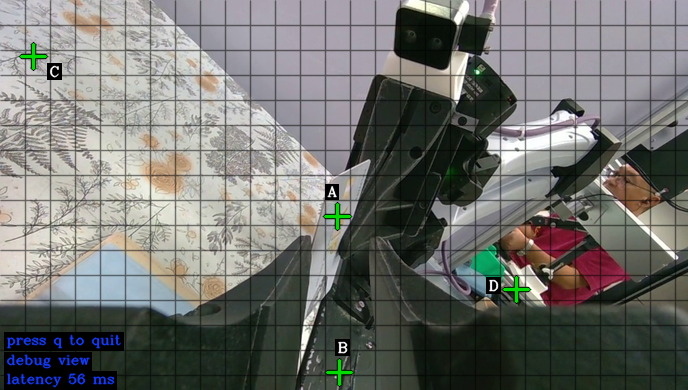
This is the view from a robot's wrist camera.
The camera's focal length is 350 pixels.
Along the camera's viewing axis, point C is 14.2 inches out.
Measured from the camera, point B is 15.0 inches away.
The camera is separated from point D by 51.8 inches.
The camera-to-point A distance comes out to 6.9 inches.
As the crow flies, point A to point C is 15.9 inches.
